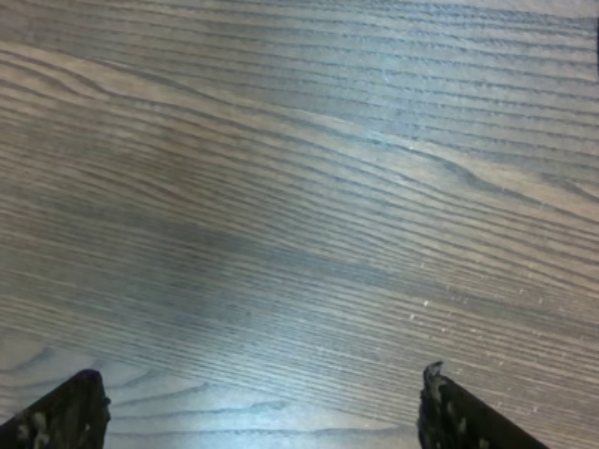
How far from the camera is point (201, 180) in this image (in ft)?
0.832

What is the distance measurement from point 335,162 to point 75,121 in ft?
0.449

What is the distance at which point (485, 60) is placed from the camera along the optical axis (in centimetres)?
25.0

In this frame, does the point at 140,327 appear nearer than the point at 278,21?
No

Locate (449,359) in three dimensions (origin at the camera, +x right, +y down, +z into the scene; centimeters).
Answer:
(8.7, 7.8, 28.7)

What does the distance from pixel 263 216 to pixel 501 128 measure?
0.132m

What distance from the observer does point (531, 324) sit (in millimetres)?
285

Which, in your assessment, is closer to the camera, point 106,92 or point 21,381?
point 106,92

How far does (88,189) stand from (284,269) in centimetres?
11.4

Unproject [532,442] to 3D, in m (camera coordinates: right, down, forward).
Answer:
(0.033, 0.031, 0.069)

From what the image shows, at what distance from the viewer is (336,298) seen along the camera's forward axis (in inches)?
10.77

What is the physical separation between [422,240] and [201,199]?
0.122m

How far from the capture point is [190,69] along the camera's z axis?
0.241 metres

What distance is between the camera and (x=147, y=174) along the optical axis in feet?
0.823

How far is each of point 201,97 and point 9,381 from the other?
0.201 m

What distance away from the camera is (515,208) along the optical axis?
0.881 feet

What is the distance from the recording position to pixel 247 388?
0.283 meters

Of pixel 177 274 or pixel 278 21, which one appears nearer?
pixel 278 21

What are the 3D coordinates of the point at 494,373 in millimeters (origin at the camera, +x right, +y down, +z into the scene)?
(114, 88, 291)

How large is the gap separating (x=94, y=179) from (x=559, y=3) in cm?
25.2

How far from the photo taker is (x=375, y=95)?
0.250m
